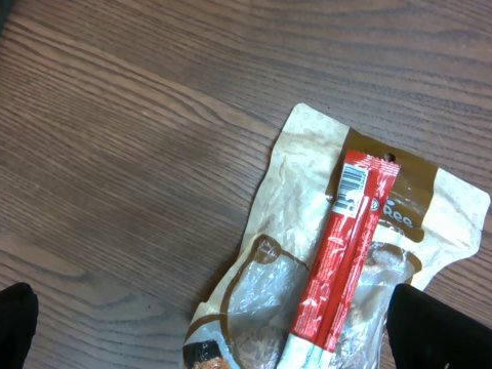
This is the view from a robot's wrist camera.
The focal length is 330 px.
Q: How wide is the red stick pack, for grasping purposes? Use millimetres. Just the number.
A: 28
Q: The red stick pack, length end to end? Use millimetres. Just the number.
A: 125
